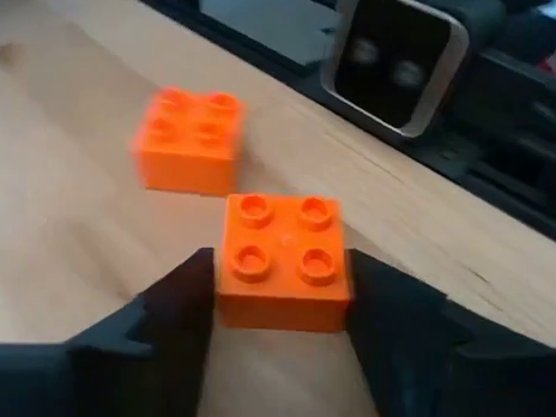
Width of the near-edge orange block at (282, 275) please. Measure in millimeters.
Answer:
32 millimeters
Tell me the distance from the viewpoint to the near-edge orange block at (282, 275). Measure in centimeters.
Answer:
9.5 centimeters
